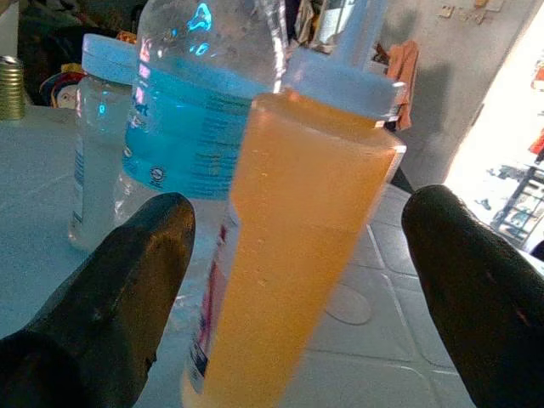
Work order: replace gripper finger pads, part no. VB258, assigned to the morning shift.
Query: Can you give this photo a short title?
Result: Gripper Reaching for a Drink
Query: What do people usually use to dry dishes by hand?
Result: A dish towel
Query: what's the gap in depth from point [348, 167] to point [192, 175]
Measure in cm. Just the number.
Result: 5.5
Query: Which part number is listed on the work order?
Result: VB258
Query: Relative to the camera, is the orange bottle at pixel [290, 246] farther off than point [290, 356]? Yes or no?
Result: No
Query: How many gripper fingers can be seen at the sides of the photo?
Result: There are two gripper fingers.
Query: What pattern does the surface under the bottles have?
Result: It has a pattern of pale squares, like tiles, marked off by lines.
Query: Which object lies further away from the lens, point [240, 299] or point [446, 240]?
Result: point [240, 299]
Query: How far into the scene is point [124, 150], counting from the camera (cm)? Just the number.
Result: 16.0
